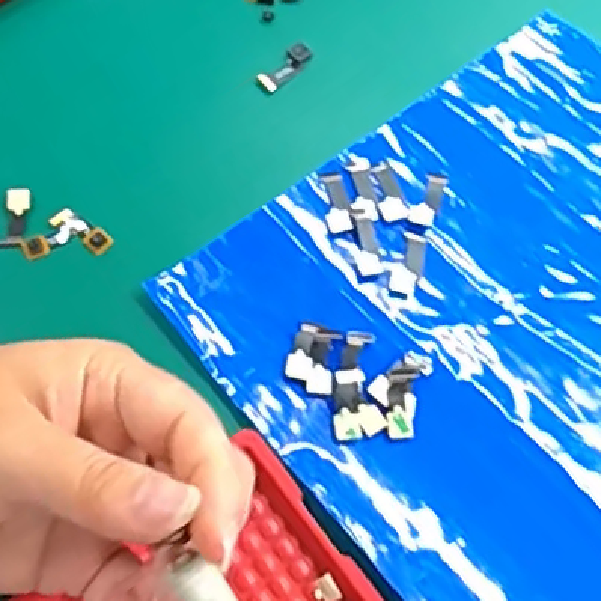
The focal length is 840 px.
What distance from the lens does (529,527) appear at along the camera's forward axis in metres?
0.299

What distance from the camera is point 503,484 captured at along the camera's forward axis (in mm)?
304

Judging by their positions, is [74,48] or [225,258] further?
[74,48]

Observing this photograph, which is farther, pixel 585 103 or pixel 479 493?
pixel 585 103

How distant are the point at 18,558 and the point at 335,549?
0.102 m

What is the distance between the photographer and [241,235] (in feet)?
1.091

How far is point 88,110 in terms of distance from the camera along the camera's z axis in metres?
0.398

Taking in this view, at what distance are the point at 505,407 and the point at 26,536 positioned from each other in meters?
0.171

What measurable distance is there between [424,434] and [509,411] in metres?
0.033

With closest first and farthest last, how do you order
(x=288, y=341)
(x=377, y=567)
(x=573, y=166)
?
(x=377, y=567) < (x=288, y=341) < (x=573, y=166)

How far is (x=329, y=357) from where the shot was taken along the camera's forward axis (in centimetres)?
31.1

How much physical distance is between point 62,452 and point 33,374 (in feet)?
0.094

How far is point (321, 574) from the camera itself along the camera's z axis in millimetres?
282

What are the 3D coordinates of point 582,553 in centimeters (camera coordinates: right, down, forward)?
(9.1, 8.2, 29.7)

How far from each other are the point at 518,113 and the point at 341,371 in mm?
145

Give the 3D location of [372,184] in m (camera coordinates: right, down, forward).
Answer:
(0.029, -0.047, 0.343)

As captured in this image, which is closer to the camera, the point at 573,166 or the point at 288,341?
the point at 288,341

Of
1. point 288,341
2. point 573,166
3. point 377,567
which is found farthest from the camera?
point 573,166

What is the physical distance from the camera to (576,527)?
30.0 centimetres

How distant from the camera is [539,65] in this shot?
0.379 metres

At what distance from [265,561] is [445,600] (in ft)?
0.188

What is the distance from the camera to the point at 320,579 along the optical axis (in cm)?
28.1

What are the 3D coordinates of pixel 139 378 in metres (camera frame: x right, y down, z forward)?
(-0.042, 0.020, 0.221)
